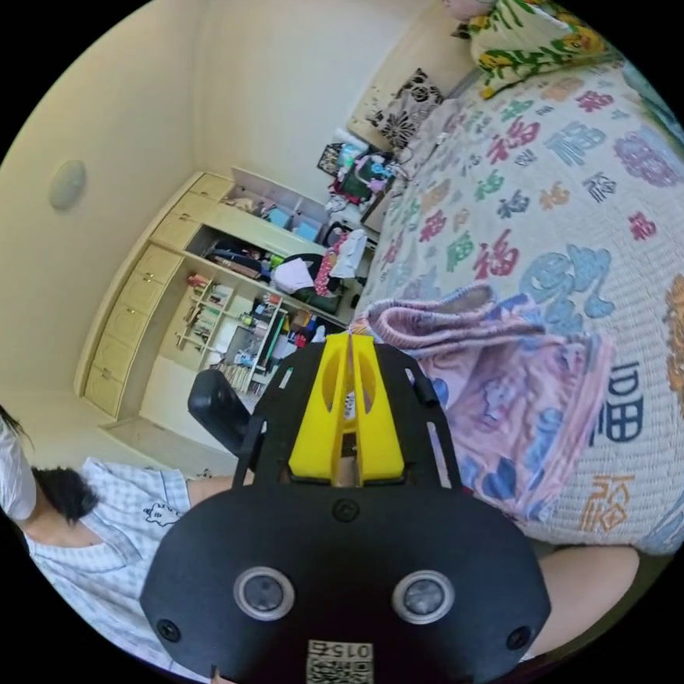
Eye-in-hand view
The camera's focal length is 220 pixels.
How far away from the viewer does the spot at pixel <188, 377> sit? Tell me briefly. 2.27 meters, roughly.
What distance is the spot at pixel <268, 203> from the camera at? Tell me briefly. Around 2.42 meters.
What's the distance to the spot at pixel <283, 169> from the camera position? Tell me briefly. Close to 1.93 meters.
